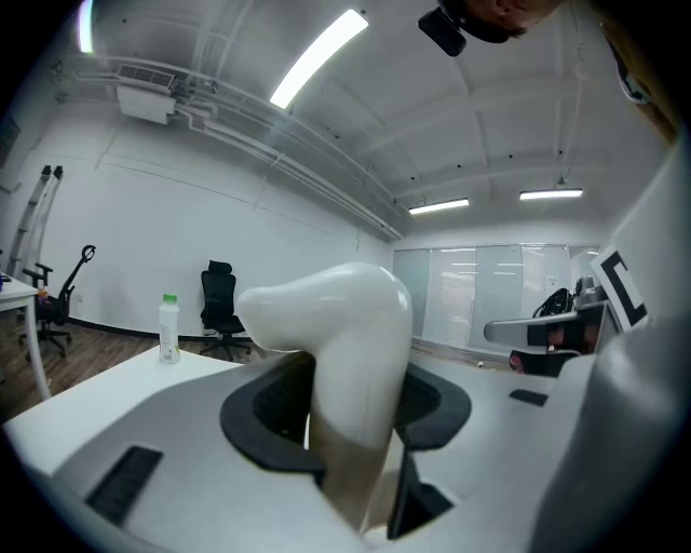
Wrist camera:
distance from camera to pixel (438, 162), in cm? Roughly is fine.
270 centimeters
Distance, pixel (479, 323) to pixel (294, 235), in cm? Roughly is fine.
425 centimeters
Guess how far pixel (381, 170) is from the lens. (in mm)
3309 millimeters
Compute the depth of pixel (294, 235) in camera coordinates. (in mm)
2753 millimeters
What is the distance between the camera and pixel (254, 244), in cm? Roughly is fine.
226 centimeters
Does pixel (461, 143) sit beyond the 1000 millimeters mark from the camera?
yes
